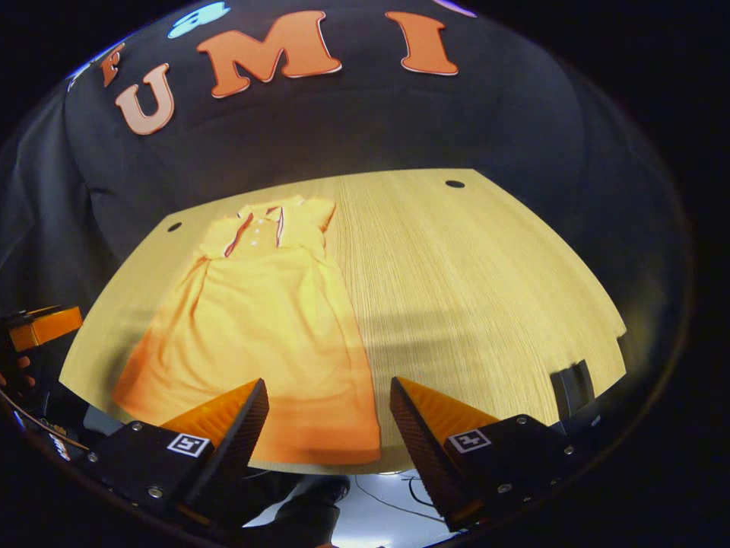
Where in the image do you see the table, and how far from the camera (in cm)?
(480, 289), 28.8 cm

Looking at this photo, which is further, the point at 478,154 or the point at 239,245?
the point at 478,154

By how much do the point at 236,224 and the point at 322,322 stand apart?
36.9 cm

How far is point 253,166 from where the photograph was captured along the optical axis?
0.591 meters

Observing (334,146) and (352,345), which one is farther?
(334,146)

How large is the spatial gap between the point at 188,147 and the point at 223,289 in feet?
1.892

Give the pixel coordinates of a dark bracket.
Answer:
(570, 390)

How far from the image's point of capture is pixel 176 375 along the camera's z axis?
0.195 meters

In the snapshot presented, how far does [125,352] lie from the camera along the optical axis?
0.218 metres

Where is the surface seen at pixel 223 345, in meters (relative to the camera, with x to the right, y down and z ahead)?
(-0.160, 0.095, 0.235)

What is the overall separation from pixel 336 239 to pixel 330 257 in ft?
0.196

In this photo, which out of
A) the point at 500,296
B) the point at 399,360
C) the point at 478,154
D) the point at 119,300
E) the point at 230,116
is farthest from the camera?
the point at 478,154

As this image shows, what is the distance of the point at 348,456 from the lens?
0.487 feet

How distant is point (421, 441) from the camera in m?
0.079

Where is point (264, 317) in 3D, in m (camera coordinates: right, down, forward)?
(-0.119, 0.060, 0.269)

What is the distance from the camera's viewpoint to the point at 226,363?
218 millimetres

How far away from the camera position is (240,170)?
59.4cm

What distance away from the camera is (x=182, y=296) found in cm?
29.4

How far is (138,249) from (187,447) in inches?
30.48
